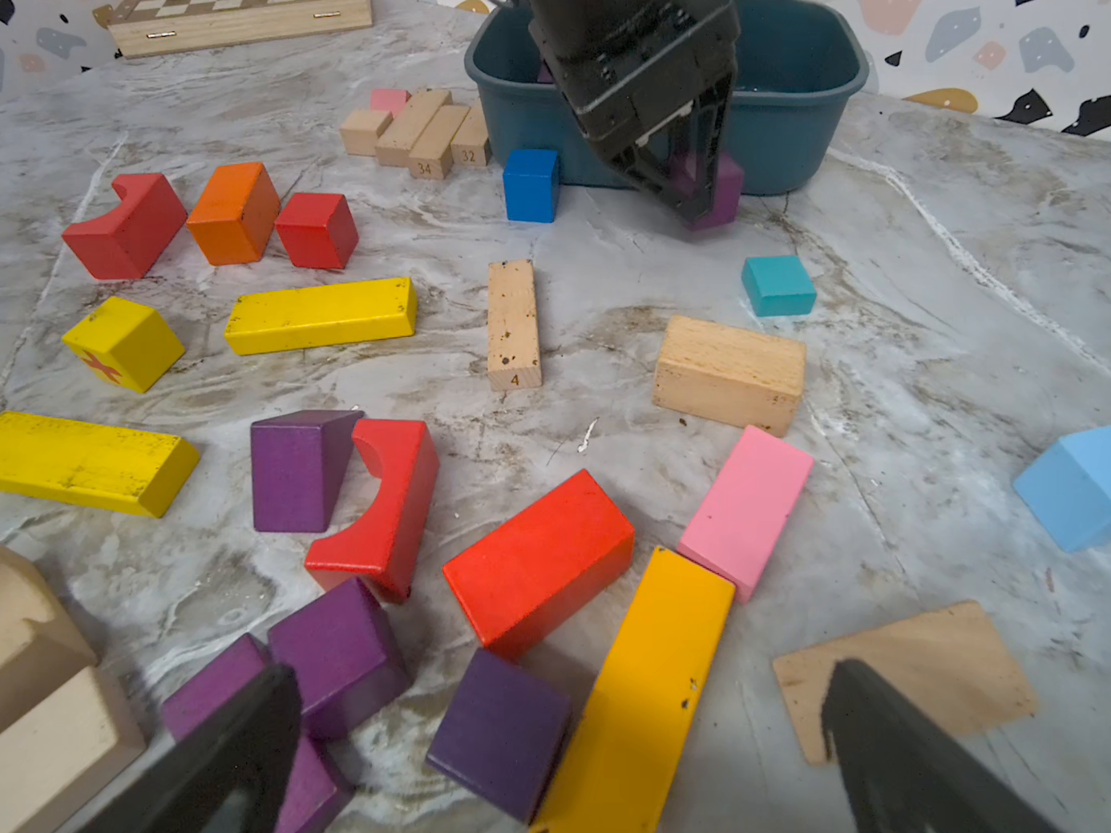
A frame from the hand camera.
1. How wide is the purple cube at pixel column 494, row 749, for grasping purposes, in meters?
Close to 0.03 meters.
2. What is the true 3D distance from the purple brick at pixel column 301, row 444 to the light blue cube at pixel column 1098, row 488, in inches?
approx 11 inches
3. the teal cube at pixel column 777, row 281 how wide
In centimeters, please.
Close to 3 centimeters.
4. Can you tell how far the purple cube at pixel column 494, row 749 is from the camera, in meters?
0.14 meters.
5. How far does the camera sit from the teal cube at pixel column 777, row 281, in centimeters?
Roughly 28 centimeters from the viewpoint.
